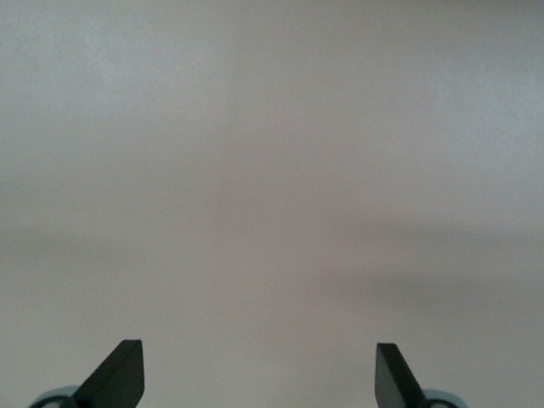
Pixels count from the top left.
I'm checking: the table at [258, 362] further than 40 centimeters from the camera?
yes
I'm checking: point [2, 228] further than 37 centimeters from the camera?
yes
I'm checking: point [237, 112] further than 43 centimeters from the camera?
yes
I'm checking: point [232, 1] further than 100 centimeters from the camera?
no
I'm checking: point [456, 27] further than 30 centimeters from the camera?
yes
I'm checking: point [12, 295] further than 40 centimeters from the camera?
yes
